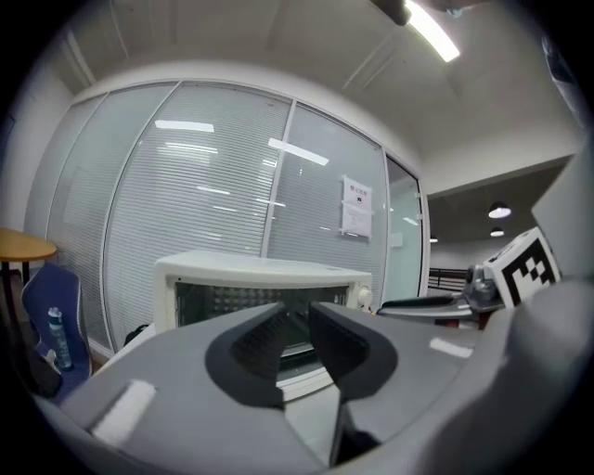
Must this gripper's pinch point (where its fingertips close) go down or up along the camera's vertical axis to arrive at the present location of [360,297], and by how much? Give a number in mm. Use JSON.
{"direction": "down", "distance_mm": 85}

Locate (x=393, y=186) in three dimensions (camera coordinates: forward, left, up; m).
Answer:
(1.554, -1.222, 0.629)

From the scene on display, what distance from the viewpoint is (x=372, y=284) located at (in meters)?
1.08

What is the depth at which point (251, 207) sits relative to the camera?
0.77m

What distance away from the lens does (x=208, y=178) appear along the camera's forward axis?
69.6 cm

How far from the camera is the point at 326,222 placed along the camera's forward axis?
0.95m

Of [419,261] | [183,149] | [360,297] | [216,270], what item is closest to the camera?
[216,270]

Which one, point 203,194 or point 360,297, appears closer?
point 360,297

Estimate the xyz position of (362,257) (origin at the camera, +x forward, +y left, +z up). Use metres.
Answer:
(1.054, -0.504, -0.176)

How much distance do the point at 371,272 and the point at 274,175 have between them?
1.06m

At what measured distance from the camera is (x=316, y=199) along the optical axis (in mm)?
937

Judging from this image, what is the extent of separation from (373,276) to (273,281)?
1.15 m

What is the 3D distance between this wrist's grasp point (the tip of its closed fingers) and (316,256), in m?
0.80

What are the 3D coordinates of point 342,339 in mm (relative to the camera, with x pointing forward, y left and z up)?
(70, -26, -62)

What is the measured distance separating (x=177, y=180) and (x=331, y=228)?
1027 mm

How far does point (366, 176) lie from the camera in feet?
3.77

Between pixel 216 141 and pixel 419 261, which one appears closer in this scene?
pixel 216 141

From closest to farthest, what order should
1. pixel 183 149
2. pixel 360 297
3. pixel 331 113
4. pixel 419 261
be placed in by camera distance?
pixel 360 297, pixel 183 149, pixel 331 113, pixel 419 261

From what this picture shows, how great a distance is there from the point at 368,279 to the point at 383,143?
179.3 cm

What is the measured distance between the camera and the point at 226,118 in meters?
0.75

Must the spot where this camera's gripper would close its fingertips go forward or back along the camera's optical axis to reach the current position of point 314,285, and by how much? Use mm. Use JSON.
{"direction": "forward", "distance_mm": 121}

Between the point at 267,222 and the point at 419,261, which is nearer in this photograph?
the point at 267,222

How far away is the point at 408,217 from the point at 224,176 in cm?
215.6

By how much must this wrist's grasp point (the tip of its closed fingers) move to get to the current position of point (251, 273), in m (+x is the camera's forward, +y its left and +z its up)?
(0.069, 0.072, 0.003)

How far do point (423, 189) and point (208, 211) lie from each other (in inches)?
101.75

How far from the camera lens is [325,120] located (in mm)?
1062

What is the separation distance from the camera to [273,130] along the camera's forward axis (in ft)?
2.85
